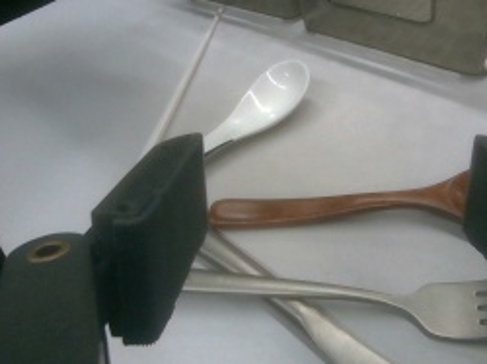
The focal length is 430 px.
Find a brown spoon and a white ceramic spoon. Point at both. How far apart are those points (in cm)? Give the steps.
Brown spoon: at (439, 197), depth ≈ 19.4 cm
White ceramic spoon: at (273, 96), depth ≈ 27.4 cm
Difference in the image plane ≈ 9.6 cm
Depth difference = 27.4 − 19.4 = 8.0 cm
Straight-line distance = √(difference in the image plane² + depth difference²) = √(9.6² + 8.0²) = 12.5 cm
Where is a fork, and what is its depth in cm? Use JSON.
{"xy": [460, 310], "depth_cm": 16.3}
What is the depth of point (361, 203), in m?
0.202
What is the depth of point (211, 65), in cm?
33.5
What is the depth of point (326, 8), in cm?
31.1
